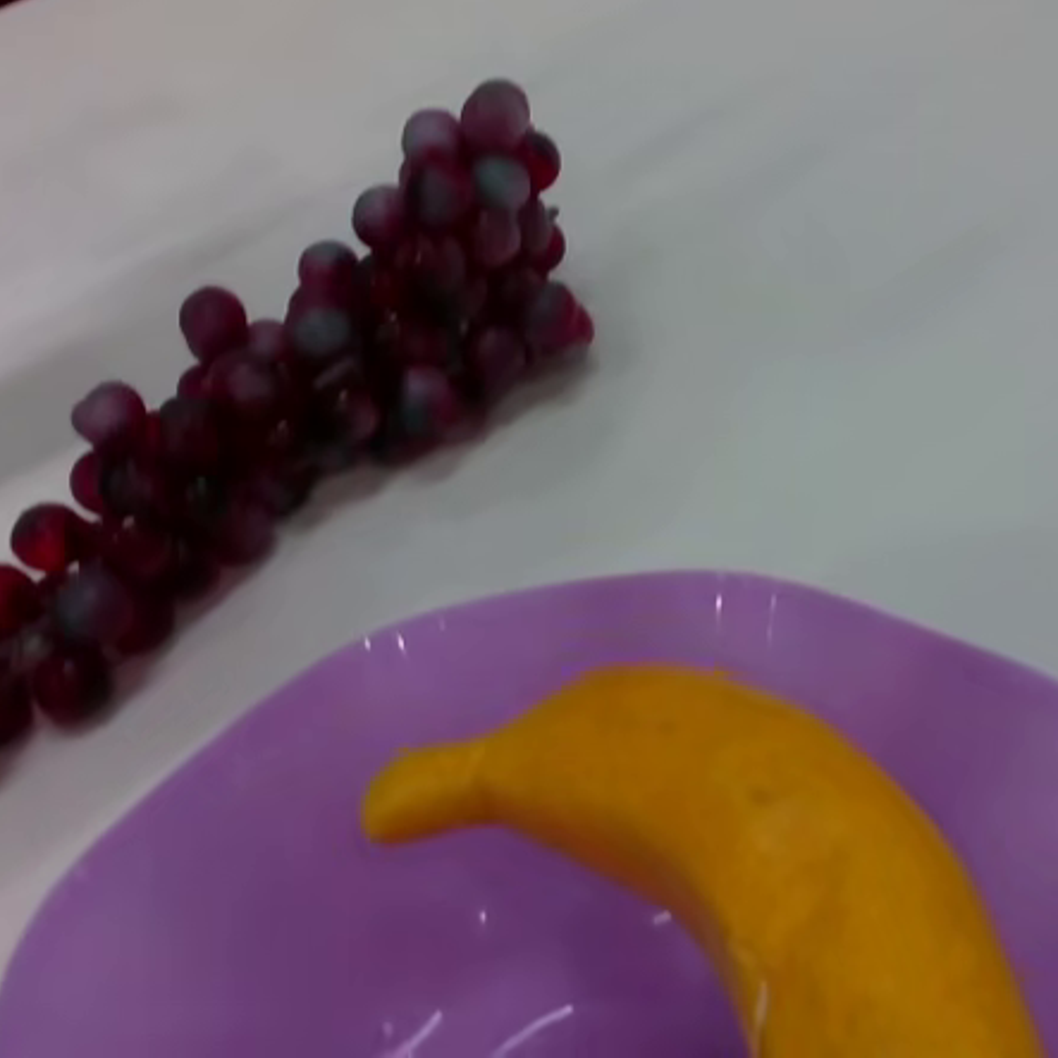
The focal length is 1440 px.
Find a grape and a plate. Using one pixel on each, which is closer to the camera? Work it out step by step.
Grape: pixel (495, 115), depth ≈ 41.6 cm
Plate: pixel (230, 925), depth ≈ 26.8 cm
Depths: 26.8 < 41.6
Answer: plate
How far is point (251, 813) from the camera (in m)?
0.27
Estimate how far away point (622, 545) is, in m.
0.39
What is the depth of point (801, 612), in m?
0.29
